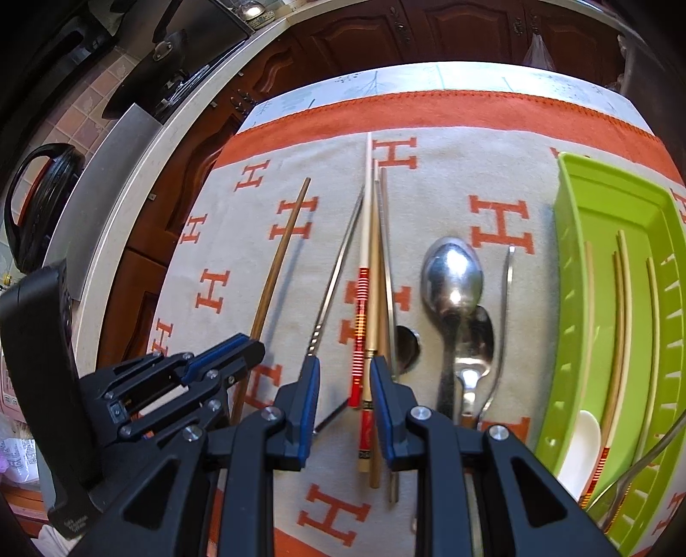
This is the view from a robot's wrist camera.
[INFO] distance from camera to point (307, 211) (inches): 8.8
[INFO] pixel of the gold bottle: Not in view
